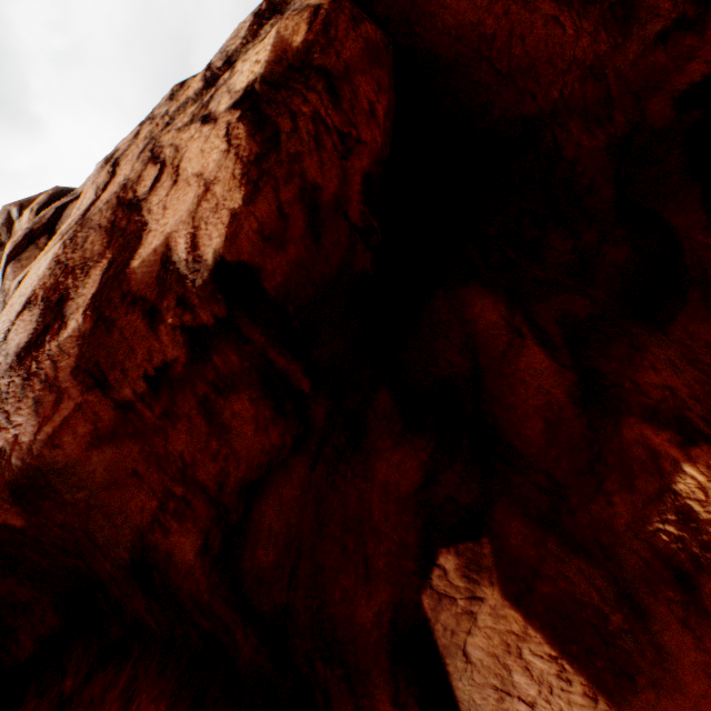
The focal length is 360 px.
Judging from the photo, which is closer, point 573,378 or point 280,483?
point 573,378

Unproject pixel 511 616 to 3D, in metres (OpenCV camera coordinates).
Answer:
(0.88, 1.47, 2.01)

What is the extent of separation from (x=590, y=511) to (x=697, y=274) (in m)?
2.32

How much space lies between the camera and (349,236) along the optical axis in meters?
3.52

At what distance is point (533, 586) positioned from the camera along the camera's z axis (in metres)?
2.08

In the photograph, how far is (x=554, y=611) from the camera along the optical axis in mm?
2021

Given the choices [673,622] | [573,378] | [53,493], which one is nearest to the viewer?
[673,622]

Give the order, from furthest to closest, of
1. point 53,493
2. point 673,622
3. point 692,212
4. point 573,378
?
point 692,212 > point 53,493 > point 573,378 > point 673,622

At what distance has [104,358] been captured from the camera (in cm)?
297

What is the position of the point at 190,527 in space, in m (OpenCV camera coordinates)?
(-1.42, 1.48, 3.06)

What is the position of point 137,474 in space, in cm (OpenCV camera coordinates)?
(-184, 101, 300)

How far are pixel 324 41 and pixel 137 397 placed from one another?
3.81 m

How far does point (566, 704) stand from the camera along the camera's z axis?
1920 millimetres

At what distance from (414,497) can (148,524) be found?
2251mm

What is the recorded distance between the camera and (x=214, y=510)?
3.11 metres

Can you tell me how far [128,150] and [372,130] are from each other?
3.85 metres

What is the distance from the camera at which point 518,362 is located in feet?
9.74

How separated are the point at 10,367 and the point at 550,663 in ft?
15.1

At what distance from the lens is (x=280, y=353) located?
3.21 meters

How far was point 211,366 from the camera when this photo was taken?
300 centimetres

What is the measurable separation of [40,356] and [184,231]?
5.40 feet

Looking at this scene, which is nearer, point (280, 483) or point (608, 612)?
point (608, 612)

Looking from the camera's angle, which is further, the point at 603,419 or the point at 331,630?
the point at 331,630
